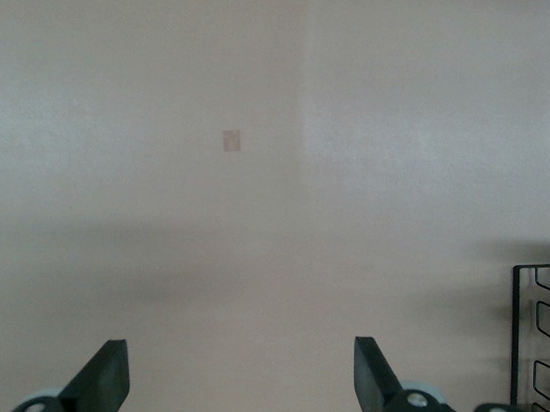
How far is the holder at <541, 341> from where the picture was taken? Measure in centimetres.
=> 57.1
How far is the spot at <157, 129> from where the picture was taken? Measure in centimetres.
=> 54.4
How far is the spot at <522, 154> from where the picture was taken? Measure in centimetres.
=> 55.6
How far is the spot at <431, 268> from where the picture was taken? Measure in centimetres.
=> 56.3
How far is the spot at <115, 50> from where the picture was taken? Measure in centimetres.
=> 53.7
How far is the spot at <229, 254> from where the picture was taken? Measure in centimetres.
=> 55.6
